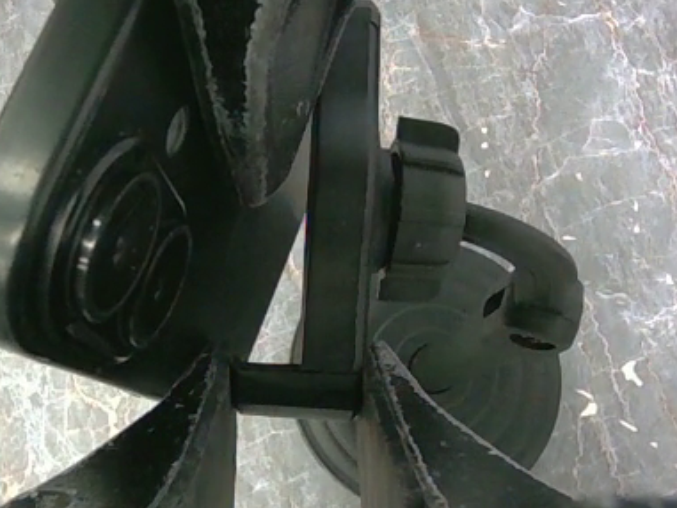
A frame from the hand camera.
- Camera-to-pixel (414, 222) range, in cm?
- 13.8 cm.
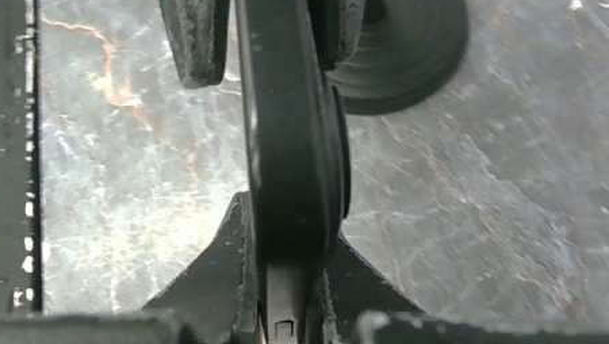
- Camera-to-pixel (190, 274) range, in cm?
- 9.5 cm.
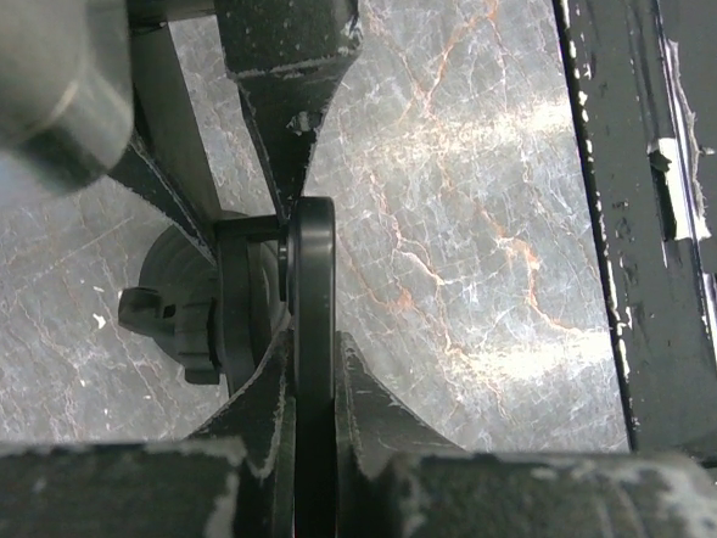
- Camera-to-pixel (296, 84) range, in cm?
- 10.0 cm.
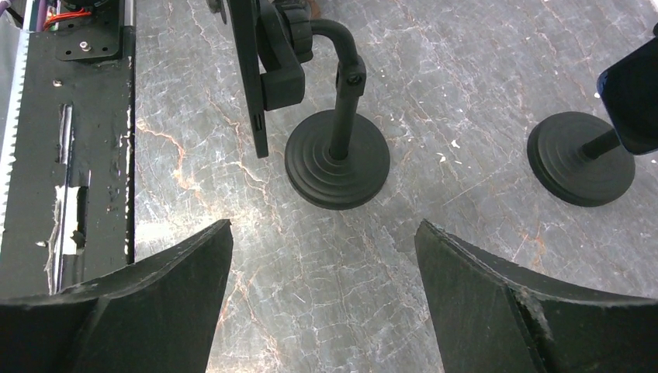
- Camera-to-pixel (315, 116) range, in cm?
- 37.0 cm.
